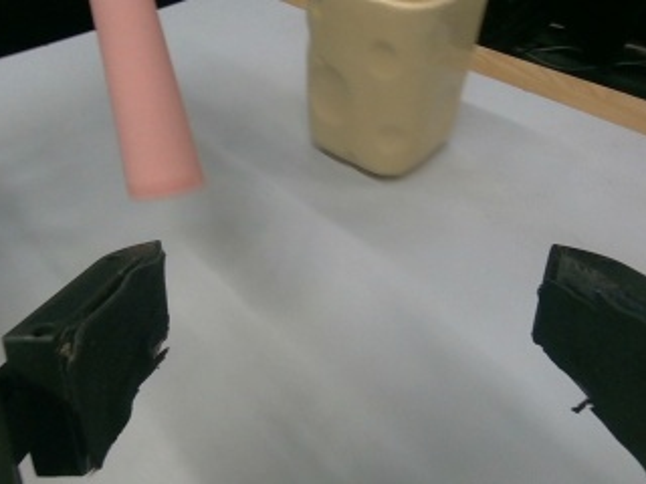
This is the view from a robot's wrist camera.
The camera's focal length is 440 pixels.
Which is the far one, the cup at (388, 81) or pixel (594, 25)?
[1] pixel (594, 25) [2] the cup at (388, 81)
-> 1
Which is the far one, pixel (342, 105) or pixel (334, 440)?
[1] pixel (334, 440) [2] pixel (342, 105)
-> 2
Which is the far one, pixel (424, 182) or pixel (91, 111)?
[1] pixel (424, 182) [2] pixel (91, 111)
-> 2
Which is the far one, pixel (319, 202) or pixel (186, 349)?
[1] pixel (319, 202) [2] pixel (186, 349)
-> 1
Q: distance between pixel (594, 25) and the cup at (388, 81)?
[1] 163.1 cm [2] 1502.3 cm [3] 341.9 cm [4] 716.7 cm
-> 1
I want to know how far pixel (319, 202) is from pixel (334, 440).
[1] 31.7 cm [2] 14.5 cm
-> 2
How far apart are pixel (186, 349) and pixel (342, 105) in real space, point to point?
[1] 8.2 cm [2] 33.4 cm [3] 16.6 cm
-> 3
